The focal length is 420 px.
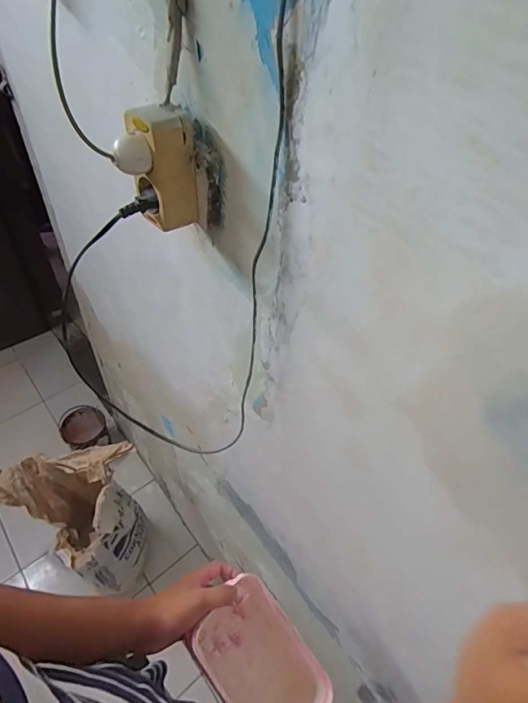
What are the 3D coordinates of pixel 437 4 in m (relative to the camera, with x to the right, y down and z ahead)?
(0.086, -0.172, 0.194)

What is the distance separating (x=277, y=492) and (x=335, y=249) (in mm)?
488

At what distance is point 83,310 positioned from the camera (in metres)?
1.20

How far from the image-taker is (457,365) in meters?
0.29

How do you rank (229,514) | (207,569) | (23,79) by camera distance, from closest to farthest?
(207,569) → (23,79) → (229,514)

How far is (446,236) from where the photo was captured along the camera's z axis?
9.68 inches

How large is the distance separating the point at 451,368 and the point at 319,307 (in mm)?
127

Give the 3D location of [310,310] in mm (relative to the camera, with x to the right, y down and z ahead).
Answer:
(44, -39, 391)

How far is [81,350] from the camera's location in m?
2.08

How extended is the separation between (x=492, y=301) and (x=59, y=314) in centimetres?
201.1

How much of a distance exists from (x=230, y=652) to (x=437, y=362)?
0.53 meters

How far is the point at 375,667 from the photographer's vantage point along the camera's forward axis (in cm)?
72.3

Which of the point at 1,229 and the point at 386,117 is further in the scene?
the point at 1,229

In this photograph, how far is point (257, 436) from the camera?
2.093 feet

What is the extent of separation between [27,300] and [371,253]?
189.7 centimetres

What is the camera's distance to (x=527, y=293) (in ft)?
0.76

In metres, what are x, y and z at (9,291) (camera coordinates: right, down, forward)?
(-1.069, -0.256, 1.752)

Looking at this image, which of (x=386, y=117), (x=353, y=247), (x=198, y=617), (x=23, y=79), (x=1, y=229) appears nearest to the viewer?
(x=386, y=117)

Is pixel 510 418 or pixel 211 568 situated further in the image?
pixel 211 568

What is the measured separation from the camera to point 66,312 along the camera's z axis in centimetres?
199.7

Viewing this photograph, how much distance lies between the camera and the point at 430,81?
0.21 m

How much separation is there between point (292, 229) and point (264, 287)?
9.3cm

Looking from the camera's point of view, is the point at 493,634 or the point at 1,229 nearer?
the point at 493,634
